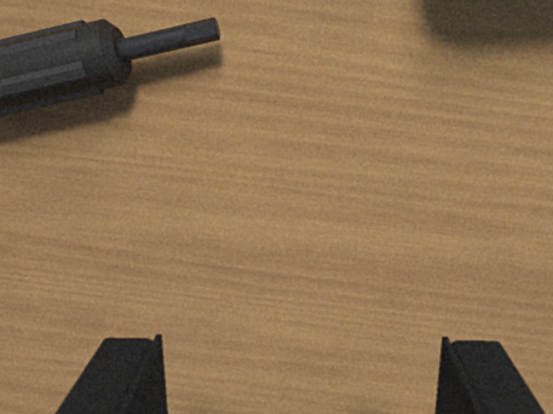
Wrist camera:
Give the sideways, vertical and forward/back distances from the fingertips to the screwdriver at (29, 70). A rough figure will do. Write numbers in words.

Left eight centimetres, up five centimetres, forward nine centimetres

Is pixel (242, 380) left or right of the robot hand?

Left

State the gripper-frame displacement from the fingertips to pixel (324, 32). A rough figure will do. Write numbers in words.

Right one centimetre, up six centimetres, forward eleven centimetres

